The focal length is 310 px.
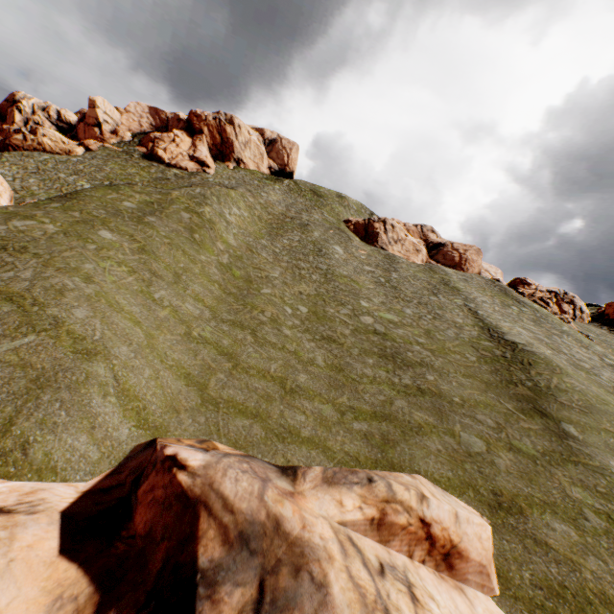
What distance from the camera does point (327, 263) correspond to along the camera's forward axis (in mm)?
36000

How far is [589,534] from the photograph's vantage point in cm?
1111

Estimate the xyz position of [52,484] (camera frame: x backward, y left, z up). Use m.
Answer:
(-8.04, 6.67, -4.66)

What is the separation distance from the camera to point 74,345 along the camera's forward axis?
1118cm

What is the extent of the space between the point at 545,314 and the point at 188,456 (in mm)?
46294

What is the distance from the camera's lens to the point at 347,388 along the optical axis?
57.9ft

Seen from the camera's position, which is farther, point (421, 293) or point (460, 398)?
point (421, 293)

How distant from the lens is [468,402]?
18.0 m

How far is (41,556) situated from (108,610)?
6.46 feet

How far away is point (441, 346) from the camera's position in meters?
24.6

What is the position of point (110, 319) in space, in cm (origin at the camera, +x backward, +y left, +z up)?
(-1312, 838, -55)

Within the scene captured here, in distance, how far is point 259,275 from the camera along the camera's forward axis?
92.1ft

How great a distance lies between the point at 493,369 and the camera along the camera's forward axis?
2236 centimetres

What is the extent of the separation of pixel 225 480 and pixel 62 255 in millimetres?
14986

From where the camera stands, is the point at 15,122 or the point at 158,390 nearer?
the point at 158,390

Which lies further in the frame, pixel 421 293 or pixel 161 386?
pixel 421 293

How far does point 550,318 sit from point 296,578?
44944mm

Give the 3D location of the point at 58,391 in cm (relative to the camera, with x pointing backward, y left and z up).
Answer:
(-973, 789, -269)

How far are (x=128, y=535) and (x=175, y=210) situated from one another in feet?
87.7

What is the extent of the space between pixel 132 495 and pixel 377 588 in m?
6.11

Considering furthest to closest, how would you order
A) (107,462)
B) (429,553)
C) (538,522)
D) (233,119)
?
1. (233,119)
2. (538,522)
3. (107,462)
4. (429,553)

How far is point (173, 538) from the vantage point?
6.52m

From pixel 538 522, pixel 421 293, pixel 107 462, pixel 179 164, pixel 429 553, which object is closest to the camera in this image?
pixel 429 553
